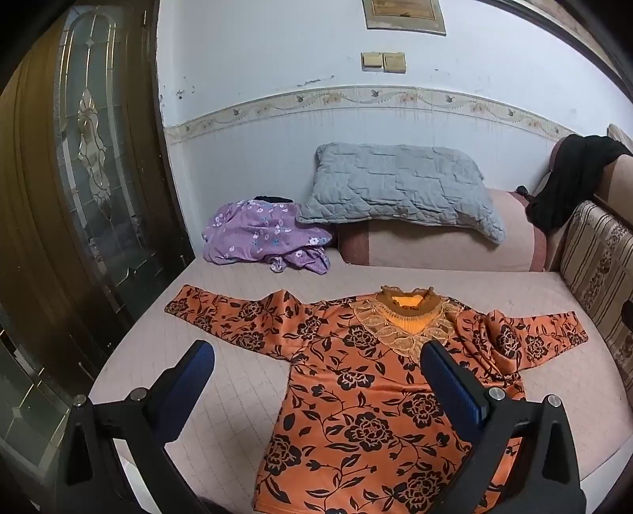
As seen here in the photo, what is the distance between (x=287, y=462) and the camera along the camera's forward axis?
10.82 inches

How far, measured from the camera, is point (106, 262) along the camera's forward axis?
2.368 ft

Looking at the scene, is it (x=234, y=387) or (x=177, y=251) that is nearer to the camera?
(x=234, y=387)

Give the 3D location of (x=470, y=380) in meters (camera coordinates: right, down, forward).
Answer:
(0.058, 0.041, 0.071)

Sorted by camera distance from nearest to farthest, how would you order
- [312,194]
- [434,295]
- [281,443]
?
[281,443] → [434,295] → [312,194]

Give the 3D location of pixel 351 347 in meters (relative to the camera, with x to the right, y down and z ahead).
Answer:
(0.074, 0.154, 0.476)

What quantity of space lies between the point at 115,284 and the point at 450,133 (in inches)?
59.71

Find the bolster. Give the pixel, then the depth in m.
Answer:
(442,245), 0.695 m

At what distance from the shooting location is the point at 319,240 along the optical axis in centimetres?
70.9

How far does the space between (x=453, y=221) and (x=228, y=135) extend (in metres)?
1.00

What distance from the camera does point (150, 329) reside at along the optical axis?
546 millimetres

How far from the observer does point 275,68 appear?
2.452ft

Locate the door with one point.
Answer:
[79, 178]

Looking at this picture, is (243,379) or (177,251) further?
(177,251)

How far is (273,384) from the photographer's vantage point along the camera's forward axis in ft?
1.37

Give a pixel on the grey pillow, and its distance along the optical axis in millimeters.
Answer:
(400, 185), 636 millimeters

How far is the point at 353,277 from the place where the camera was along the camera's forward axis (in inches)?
28.01

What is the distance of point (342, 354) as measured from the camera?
0.46 metres

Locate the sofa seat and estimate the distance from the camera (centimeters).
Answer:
(245, 285), 69.6 centimeters

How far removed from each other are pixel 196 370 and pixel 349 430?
32.4 centimetres

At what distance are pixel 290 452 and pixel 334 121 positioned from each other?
104.0 cm
